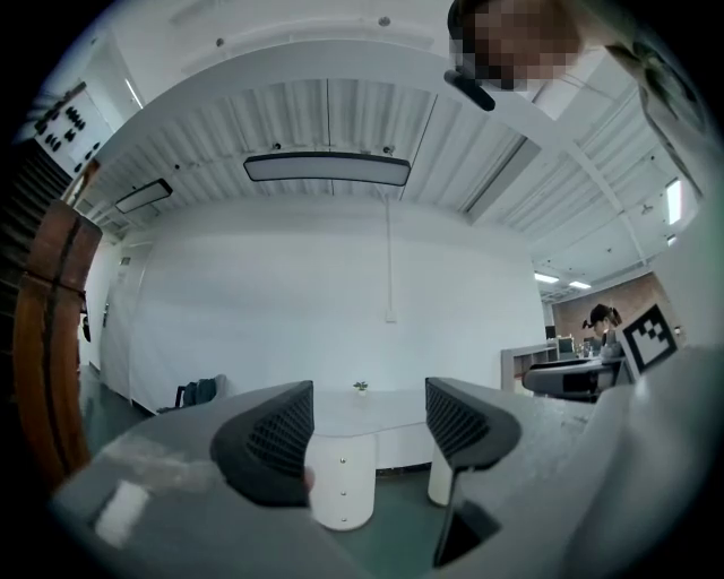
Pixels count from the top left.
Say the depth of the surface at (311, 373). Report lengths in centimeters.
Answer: about 113.4 cm
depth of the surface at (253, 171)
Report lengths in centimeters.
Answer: about 92.5 cm
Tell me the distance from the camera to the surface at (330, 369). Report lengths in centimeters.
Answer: about 115.6 cm
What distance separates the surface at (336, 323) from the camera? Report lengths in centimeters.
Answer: about 125.0 cm
